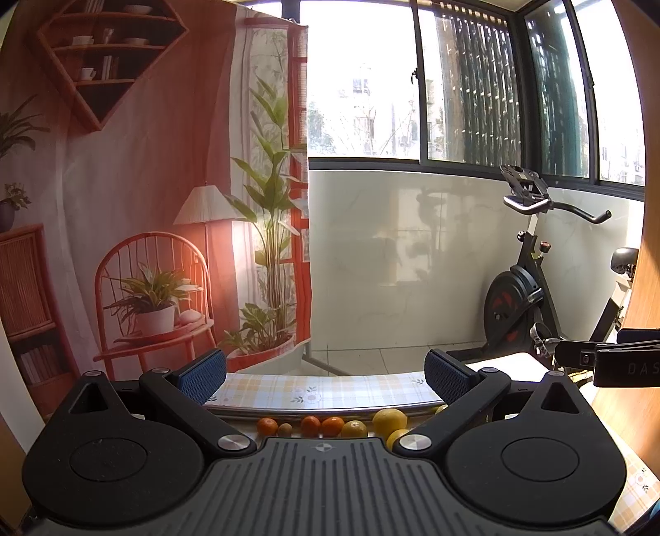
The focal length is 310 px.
Prompt: Give the depth of the exercise bike located at (524, 288) relative to the camera.
Response: 47.4 inches

Prompt: What's the z-distance of the checked tablecloth located at (321, 390) from the camera?
Response: 25.4 inches

Prompt: Is the printed room backdrop located at (123, 205) farther from the camera than the spot at pixel (515, 51)? True or false?
Response: false

Prompt: Using depth, how far is the printed room backdrop located at (123, 205) from the exercise bike located at (524, 288)?
Response: 62.9 inches

Prompt: If I drew a straight line from the checked tablecloth located at (321, 390) to the spot at pixel (130, 249), how long would it be?
Response: 27.1 inches

Prompt: Estimate, in the real 3D scene, the distance from the spot at pixel (412, 296) to the spot at pixel (103, 244).
Response: 58.5 inches

Prompt: Range to the spot at pixel (412, 296)?
Response: 65.7 inches

